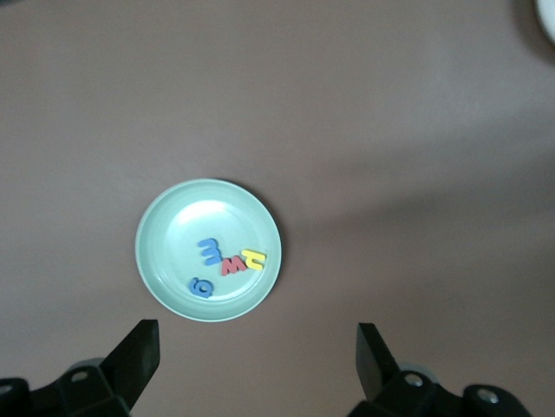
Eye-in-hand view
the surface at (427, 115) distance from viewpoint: 461 millimetres
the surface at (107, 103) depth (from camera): 463 millimetres
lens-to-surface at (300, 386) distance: 511 millimetres
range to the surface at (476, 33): 448 millimetres
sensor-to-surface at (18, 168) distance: 474 millimetres
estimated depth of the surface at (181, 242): 480 millimetres
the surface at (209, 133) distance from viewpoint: 466 millimetres
